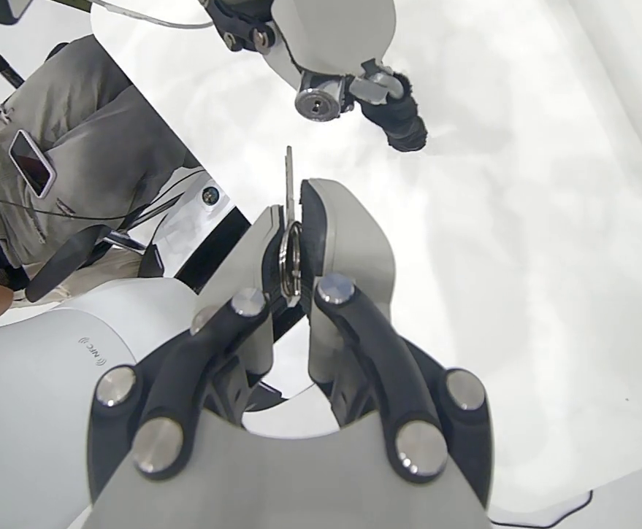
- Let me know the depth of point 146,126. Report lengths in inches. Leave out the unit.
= 26.0
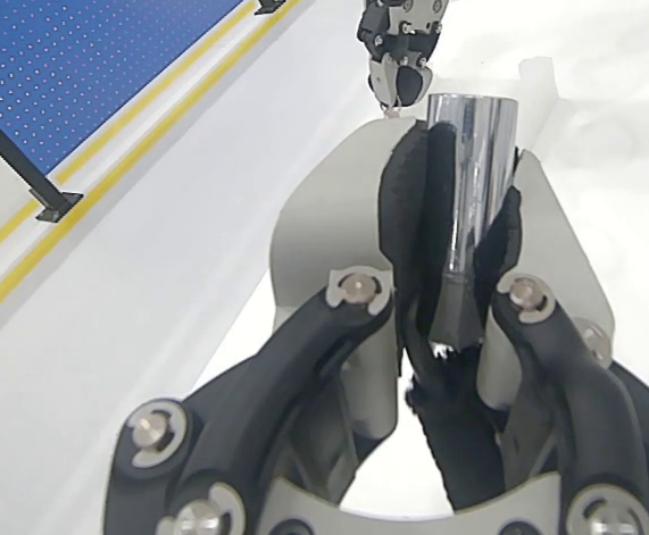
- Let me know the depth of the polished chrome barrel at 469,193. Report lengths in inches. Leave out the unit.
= 4.1
